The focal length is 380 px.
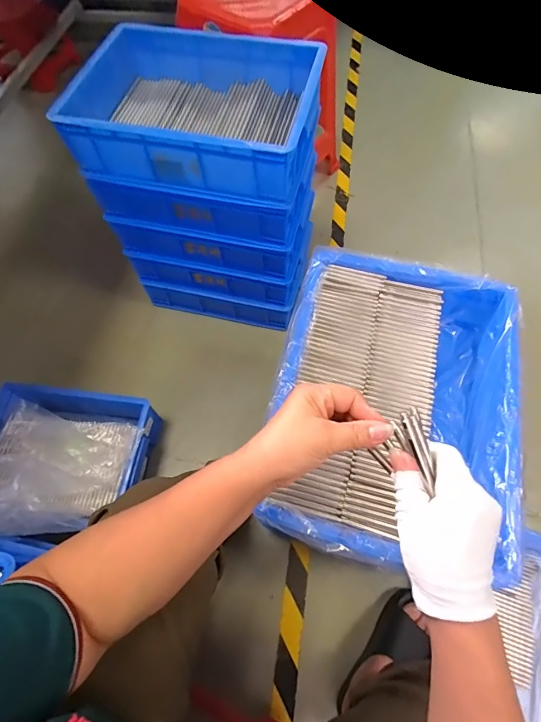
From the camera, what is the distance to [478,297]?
1.904 feet

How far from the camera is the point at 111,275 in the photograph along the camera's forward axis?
1.189m

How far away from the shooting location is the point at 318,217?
1.188m

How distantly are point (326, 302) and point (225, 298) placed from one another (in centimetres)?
42.0

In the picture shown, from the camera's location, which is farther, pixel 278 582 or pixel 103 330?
pixel 103 330

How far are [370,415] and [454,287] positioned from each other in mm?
351

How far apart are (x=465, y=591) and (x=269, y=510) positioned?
0.710 ft

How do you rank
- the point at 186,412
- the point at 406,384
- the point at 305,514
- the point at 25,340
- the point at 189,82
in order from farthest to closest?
1. the point at 25,340
2. the point at 186,412
3. the point at 189,82
4. the point at 406,384
5. the point at 305,514

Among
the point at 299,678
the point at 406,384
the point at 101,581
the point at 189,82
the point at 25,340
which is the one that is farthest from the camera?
the point at 25,340

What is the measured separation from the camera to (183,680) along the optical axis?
1.468 feet

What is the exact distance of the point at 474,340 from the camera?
62.1 cm

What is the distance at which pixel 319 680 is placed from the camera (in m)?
0.687

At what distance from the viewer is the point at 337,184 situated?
121.7 centimetres

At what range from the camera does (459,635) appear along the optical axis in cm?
26.3

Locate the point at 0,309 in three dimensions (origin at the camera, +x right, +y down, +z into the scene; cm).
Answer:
(-77.6, -14.7, 109.0)

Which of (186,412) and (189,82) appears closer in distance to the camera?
(189,82)

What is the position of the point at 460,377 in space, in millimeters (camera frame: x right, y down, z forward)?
(304, 26, 605)

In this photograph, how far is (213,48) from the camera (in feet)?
2.529

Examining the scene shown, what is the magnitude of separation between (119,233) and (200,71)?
0.373 m

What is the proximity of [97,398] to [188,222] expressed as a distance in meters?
0.431

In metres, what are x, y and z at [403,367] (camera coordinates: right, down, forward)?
(0.190, 0.010, 0.541)

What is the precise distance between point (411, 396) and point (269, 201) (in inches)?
15.53

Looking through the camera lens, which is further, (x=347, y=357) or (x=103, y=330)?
(x=103, y=330)
